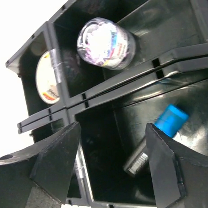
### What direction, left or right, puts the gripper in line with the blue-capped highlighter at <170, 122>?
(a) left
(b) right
b

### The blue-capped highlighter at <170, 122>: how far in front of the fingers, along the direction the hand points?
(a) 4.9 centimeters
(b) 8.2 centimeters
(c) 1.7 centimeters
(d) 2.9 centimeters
d

